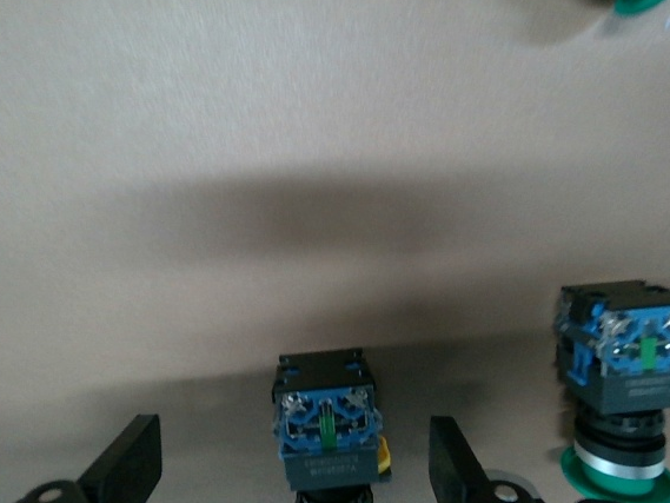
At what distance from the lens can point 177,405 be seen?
17.8 centimetres

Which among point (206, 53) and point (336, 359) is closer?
point (206, 53)

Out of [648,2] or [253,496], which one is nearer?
[648,2]

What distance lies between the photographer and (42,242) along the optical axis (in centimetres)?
15.8

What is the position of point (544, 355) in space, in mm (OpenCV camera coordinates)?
(85, 42, 185)

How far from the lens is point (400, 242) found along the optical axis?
169mm

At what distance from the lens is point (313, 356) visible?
177 mm

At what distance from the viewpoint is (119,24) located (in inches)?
5.64

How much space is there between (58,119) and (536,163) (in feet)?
0.544

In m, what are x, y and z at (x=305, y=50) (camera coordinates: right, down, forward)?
(-0.010, -0.066, 0.150)

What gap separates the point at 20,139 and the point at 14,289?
0.054 metres

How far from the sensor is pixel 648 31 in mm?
157

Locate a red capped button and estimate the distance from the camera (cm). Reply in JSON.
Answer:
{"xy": [327, 431], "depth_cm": 15.8}

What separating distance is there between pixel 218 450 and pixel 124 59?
0.492 ft

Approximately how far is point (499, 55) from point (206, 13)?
98mm

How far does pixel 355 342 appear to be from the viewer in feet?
0.582

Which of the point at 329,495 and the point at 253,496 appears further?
the point at 253,496

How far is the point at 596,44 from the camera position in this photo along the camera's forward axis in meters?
0.157
